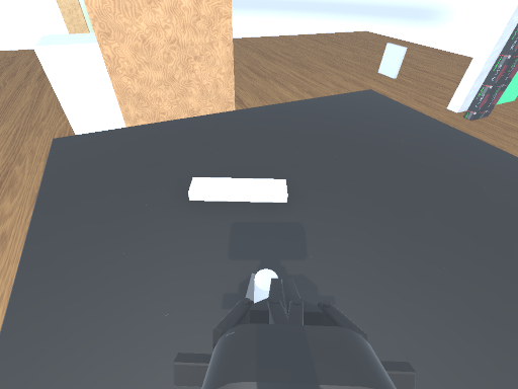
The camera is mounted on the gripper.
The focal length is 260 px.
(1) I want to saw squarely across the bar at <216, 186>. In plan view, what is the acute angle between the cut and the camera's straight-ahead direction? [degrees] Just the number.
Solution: 0
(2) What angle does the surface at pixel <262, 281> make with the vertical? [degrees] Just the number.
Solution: 89
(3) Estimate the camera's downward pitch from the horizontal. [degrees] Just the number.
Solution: 41
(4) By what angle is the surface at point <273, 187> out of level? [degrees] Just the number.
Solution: 0
